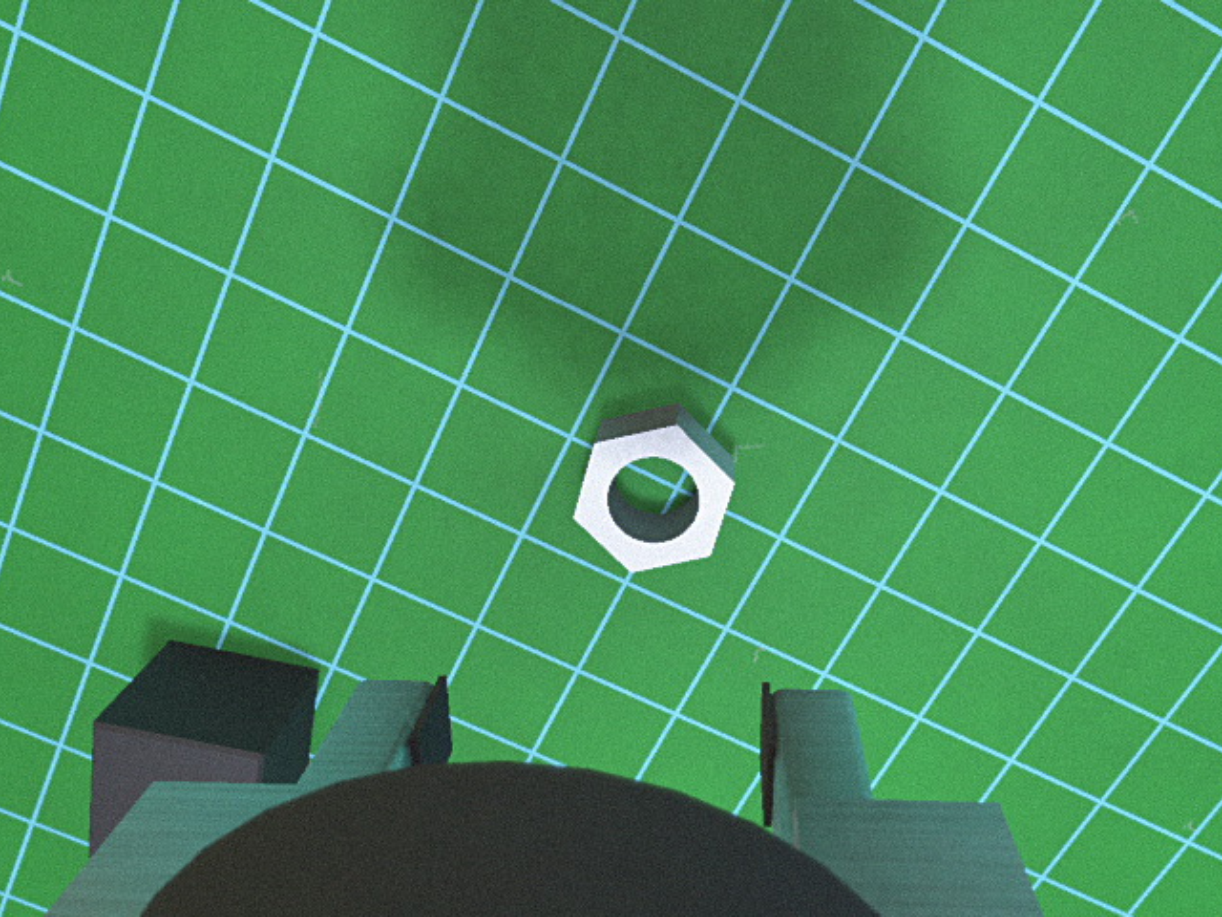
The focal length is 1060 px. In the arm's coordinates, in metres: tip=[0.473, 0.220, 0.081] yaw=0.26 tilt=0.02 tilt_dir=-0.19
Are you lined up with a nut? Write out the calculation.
Nut: pixel (640, 528)
Where the gripper would land: (646, 438)
Gap right in the image ≈ -0.001 m
Gap up in the image ≈ -0.018 m
Image right, in the arm's axes = (cos(yaw), sin(yaw)) = (cos(0.26), sin(0.26)) = (0.966, 0.257)
Image up, in the arm's axes = (-sin(yaw), cos(yaw)) = (-0.257, 0.966)
Move = gap right · image right + gap up · image up = -0.001 · (0.966, 0.257) + (-0.018) · (-0.257, 0.966) = (0.004, -0.018) m
Target = tip + move = (0.473, 0.220) + (0.004, -0.018) = (0.477, 0.202) m
Length of the move = √(0.004² + (-0.018)²) = 0.018 m
Lined up (within 0.02 m)? 0.018 < 0.02, so yes
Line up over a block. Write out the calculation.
Block: pixel (199, 728)
Where the gripper would land: (646, 438)
Gap right in the image ≈ -0.101 m
Gap up in the image ≈ -0.059 m
Image right, in the arm's axes = (cos(yaw), sin(yaw)) = (cos(0.26), sin(0.26)) = (0.966, 0.257)
Image up, in the arm's axes = (-sin(yaw), cos(yaw)) = (-0.257, 0.966)
Move = gap right · image right + gap up · image up = -0.101 · (0.966, 0.257) + (-0.059) · (-0.257, 0.966) = (-0.082, -0.083) m
Target = tip + move = (0.473, 0.220) + (-0.082, -0.083) = (0.391, 0.137) m
Length of the move = √((-0.082)² + (-0.083)²) = 0.117 m
Lined up before the move (within 0.02 m)? 0.117 ≥ 0.02, so no
